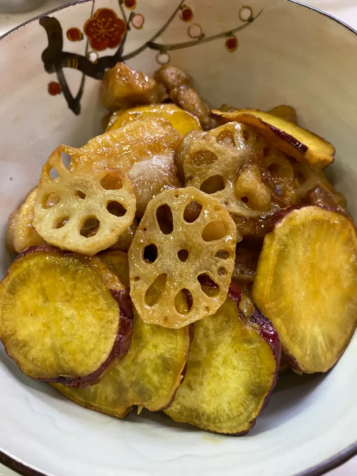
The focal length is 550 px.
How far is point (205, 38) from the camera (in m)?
0.28
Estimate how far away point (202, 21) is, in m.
0.27
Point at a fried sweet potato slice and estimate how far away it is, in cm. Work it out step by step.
Position in the image: (138, 365)
Opposite edges: (122, 417), (127, 256)
Span in the image = √((127 − 122)² + (417 − 256)²) = 161 px
Physical span ≈ 6.2 cm
Depth = focal length × physical span ÷ span in the image = 550 × 6.2 ÷ 161 = 21.2 cm
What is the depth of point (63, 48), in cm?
26.6
